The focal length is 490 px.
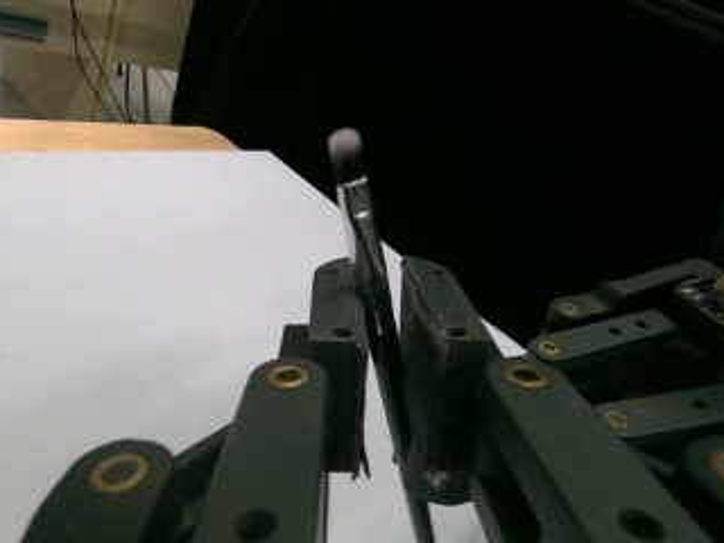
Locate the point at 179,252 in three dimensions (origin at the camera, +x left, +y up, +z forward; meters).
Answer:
(0.139, 0.015, 0.365)

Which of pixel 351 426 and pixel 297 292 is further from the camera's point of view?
pixel 297 292

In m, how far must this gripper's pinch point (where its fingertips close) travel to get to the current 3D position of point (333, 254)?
0.36

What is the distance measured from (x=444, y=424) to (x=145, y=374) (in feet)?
0.74

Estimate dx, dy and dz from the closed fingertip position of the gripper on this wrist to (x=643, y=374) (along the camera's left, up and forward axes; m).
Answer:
(-0.086, -0.025, 0.045)

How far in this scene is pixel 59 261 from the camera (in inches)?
11.85

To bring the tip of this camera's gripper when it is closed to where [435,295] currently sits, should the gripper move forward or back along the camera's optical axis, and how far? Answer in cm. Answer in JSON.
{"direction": "back", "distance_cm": 2.1}

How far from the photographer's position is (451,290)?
0.09 meters

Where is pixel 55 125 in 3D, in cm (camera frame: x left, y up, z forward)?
(30.8, 14.7, 47.0)

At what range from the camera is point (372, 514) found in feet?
0.85

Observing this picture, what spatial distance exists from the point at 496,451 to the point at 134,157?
1.513 ft

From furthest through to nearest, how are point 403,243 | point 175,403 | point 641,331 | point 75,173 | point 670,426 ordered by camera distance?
point 403,243 → point 75,173 → point 175,403 → point 641,331 → point 670,426

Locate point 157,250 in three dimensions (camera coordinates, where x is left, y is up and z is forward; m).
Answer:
(0.152, 0.016, 0.354)

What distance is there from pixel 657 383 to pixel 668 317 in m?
0.02

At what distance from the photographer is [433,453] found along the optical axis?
86 mm

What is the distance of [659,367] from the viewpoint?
160mm

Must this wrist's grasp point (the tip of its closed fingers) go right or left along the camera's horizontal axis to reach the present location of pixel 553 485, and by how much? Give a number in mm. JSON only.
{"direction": "right", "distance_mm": 19}

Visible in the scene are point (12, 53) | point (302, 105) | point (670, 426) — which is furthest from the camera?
point (12, 53)

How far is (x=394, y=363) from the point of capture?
9.8cm

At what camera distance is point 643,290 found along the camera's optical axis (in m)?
0.17

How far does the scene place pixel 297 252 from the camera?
1.454 ft

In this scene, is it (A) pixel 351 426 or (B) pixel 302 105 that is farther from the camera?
(B) pixel 302 105

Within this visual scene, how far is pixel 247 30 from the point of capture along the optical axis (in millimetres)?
1328

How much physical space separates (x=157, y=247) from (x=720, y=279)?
0.33 meters

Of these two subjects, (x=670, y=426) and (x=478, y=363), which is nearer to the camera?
(x=478, y=363)

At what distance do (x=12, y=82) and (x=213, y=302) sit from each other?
6.346ft

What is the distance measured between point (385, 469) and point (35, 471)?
179 millimetres
